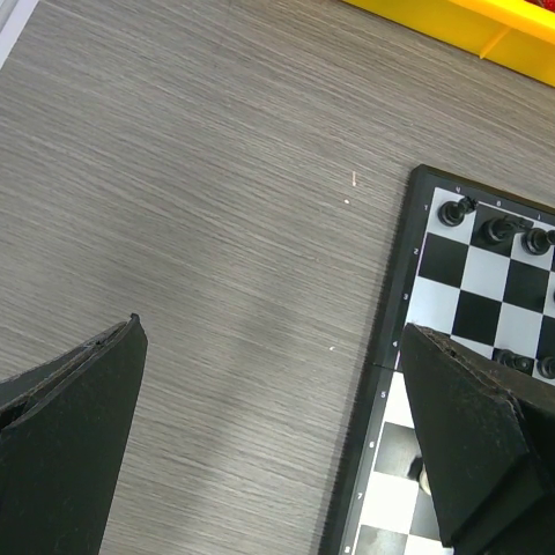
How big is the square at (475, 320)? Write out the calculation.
Actual span ~ 3.0 cm
Edge pixels: (471, 341), (481, 296)
Apparent span = sqrt((481 - 471)**2 + (341 - 296)**2) = 46 px
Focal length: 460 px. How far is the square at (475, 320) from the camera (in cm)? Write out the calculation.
Depth = focal length * actual span / apparent span = 460 * 3.0 / 46 = 30.0 cm
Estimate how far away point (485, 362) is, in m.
0.106
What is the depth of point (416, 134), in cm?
32.8
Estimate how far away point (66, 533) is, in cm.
9.3
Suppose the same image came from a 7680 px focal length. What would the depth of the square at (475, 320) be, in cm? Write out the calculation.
Depth = focal length * actual span / apparent span = 7680 * 3.0 / 46 = 500.9 cm
